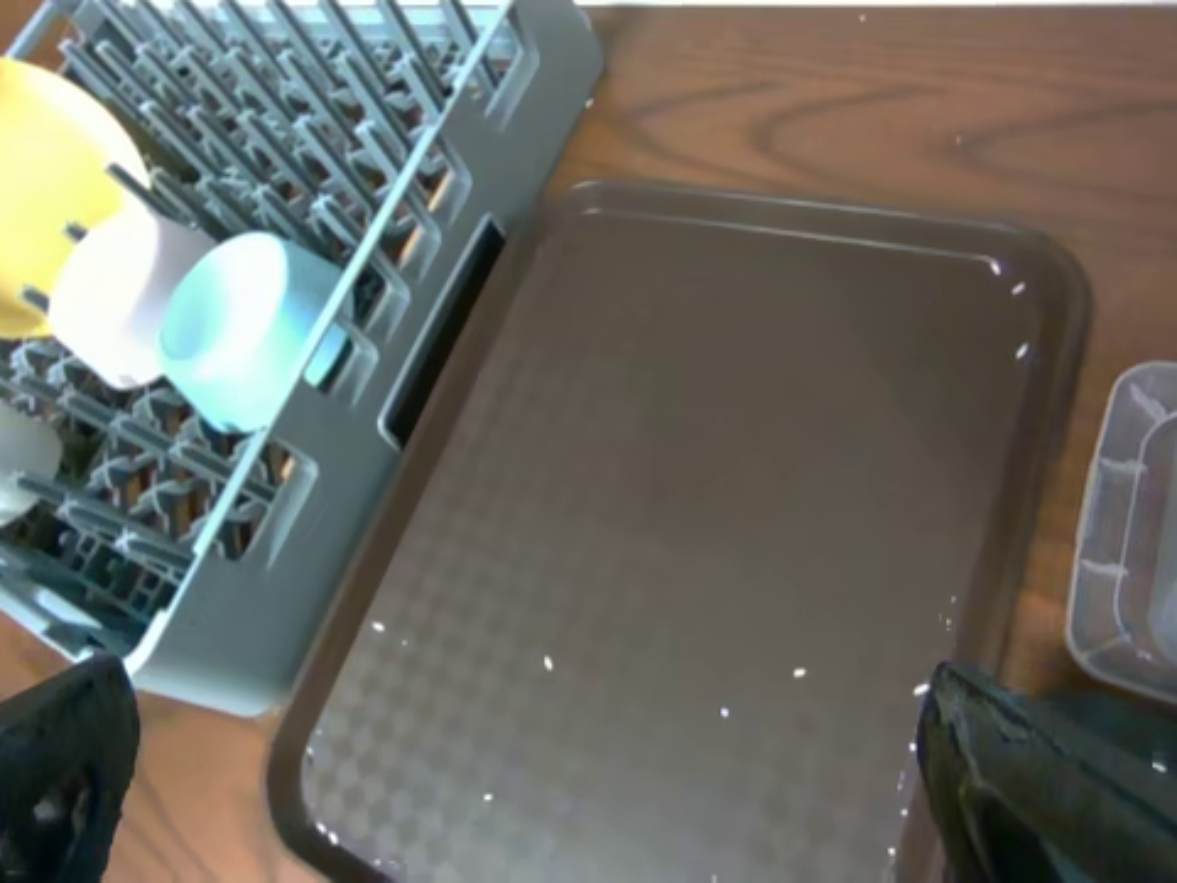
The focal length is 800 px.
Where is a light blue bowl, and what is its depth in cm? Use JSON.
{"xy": [248, 302], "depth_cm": 41.7}
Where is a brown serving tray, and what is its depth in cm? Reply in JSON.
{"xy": [702, 531], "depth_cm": 38.5}
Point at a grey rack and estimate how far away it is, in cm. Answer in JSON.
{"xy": [212, 528], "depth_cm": 37.2}
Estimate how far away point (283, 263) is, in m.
0.421
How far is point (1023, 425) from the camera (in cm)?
35.0
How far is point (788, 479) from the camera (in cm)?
37.9
